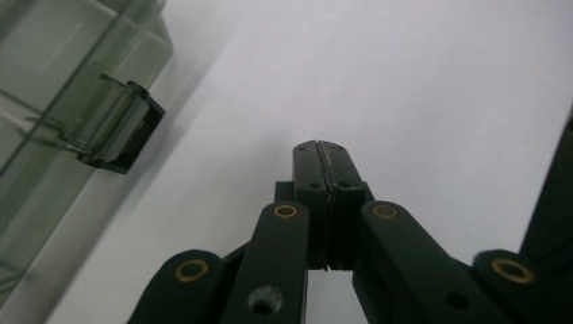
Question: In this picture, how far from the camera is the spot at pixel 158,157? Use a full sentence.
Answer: Judging by eye, the spot at pixel 158,157 is 4.4 inches from the camera.

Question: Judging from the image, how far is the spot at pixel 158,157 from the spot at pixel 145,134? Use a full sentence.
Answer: Measured point to point, the spot at pixel 158,157 and the spot at pixel 145,134 are 0.5 inches apart.

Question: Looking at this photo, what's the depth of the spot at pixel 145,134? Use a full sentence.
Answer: The camera's distance to the spot at pixel 145,134 comes out to 4.0 inches.

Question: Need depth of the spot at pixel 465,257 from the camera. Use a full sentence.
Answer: In this image, the depth of the spot at pixel 465,257 is roughly 5.1 inches.

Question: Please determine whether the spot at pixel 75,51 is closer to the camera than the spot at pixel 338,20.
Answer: yes

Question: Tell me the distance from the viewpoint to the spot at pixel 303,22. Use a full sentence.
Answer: From the viewpoint of this photo, the spot at pixel 303,22 is 5.1 inches away.

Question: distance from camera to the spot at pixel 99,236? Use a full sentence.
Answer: The camera's distance to the spot at pixel 99,236 comes out to 4.2 inches.

